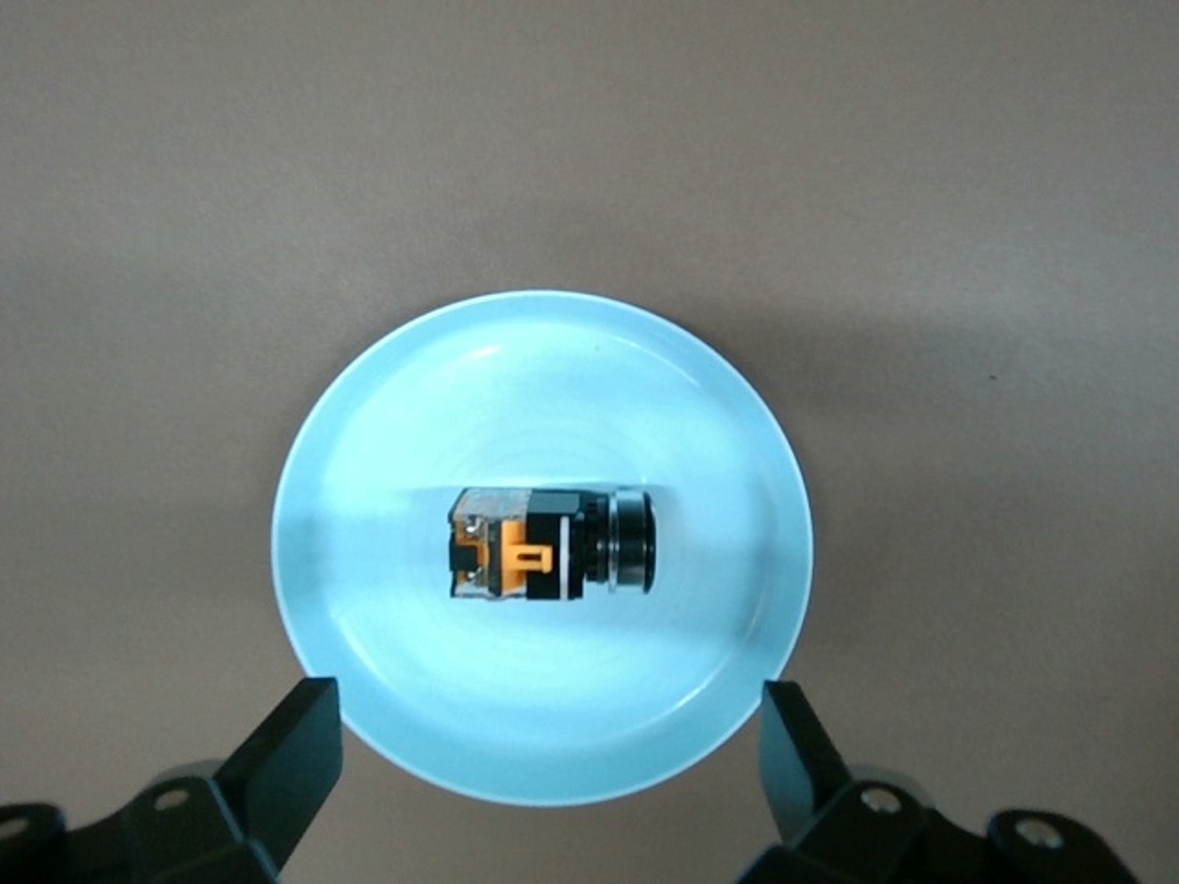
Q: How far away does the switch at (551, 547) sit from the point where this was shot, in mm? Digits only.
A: 225
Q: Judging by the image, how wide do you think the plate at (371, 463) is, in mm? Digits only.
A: 185
